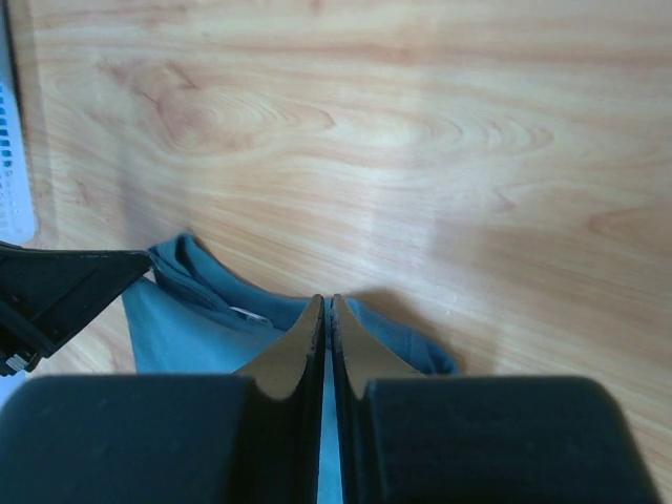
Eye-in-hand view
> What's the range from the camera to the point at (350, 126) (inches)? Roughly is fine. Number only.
7
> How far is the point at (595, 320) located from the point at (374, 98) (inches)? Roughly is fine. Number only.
5
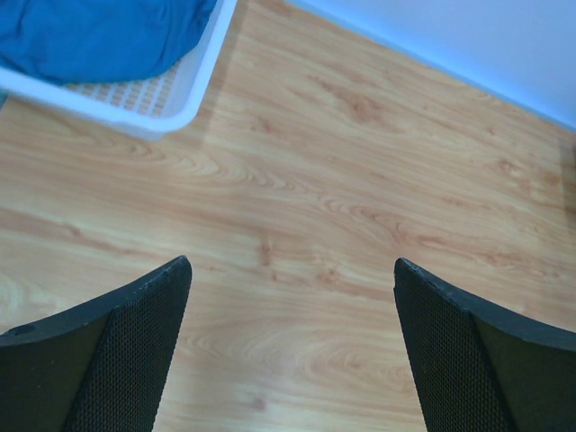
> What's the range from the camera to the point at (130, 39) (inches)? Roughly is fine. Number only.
16
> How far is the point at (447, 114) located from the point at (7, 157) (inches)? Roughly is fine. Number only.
25
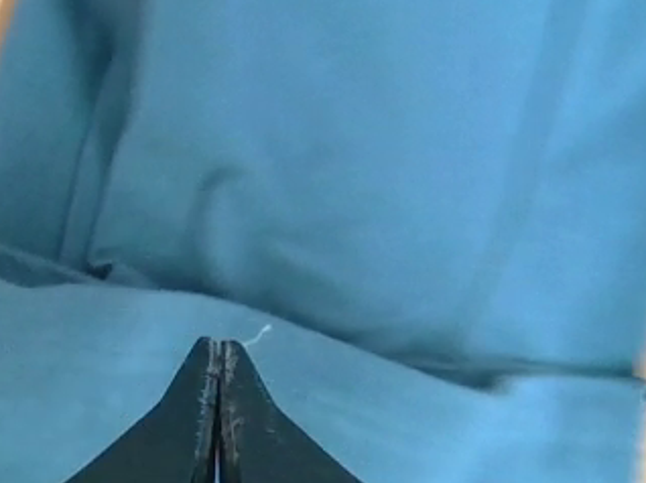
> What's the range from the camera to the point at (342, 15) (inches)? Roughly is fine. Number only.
9
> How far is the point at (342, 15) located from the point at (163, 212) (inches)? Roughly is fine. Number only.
3
